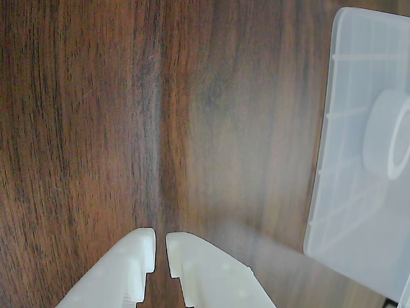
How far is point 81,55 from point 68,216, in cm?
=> 10.7cm
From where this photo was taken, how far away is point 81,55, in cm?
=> 9.7cm
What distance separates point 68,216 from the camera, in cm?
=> 11.0cm
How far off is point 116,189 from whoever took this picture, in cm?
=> 11.9cm
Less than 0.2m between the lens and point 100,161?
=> Yes
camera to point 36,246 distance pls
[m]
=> 0.106m
